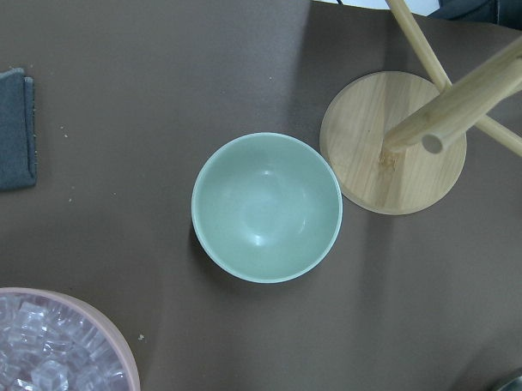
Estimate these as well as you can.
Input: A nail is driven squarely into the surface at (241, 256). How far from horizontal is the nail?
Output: 30°
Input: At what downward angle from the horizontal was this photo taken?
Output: 84°
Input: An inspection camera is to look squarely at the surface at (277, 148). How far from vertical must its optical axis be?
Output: 57°
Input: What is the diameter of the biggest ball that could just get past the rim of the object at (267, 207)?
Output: 12.6 cm
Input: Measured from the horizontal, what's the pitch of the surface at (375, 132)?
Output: 0°
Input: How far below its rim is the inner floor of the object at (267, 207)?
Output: 4.8 cm
